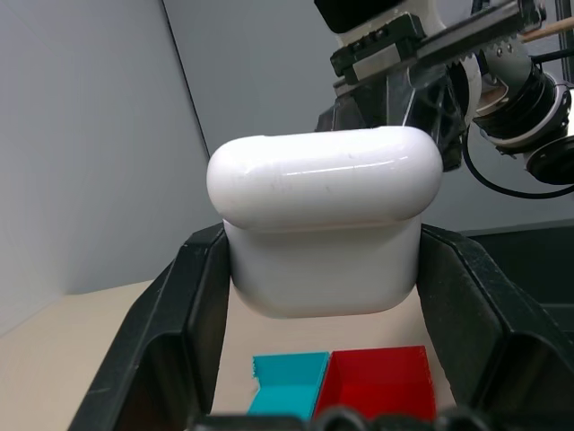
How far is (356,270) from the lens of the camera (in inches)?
3.43

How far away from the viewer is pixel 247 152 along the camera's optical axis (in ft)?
0.24

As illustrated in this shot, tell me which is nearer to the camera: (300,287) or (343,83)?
(300,287)

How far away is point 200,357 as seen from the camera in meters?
0.06

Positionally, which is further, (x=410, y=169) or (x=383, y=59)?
(x=383, y=59)

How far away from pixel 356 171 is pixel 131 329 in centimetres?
5.1

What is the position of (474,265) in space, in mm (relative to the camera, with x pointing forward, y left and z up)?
(70, -38, -10)

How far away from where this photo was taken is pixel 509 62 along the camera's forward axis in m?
0.23

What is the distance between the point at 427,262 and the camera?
0.283 feet

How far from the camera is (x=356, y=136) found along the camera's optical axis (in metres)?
0.07

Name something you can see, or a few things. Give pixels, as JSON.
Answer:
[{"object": "blue tray", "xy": [287, 378]}]

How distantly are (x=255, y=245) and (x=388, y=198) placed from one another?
33 mm

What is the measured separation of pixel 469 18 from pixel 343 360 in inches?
9.24

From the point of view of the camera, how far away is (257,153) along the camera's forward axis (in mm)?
72

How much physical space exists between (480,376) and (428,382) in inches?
8.48

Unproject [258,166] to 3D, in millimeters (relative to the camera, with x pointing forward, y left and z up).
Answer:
(71, 6, 10)

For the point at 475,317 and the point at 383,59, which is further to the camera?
the point at 383,59

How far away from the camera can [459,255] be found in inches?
2.91
